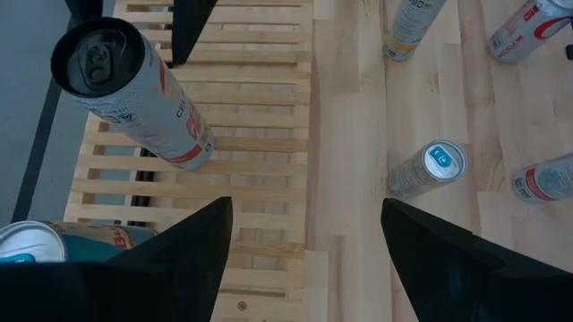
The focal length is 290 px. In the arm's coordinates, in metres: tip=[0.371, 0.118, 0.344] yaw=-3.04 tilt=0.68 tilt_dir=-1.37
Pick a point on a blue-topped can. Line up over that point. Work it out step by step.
Blue-topped can: pixel (37, 241)
Spot straight below the gripper: (315, 249)
Offset right in the image ≈ -0.155 m
Offset up in the image ≈ -0.006 m, ignoring height (the point only appears above the landing spot because of the viewpoint)
Image right, in the arm's axes = (cos(yaw), sin(yaw)) = (cos(-3.04), sin(-3.04)) = (-0.995, -0.101)
Image up, in the arm's axes = (-sin(yaw), cos(yaw)) = (0.101, -0.995)
Move = offset right · image right + offset up · image up = -0.155 · (-0.995, -0.101) + (-0.006) · (0.101, -0.995) = (0.154, 0.022) m
New position = tip + move = (0.371, 0.118) + (0.154, 0.022) = (0.525, 0.140) m
Distance to move = √(0.154² + 0.022²) = 0.156 m
Already lined up (within 0.02 m)? 0.156 ≥ 0.02, so no
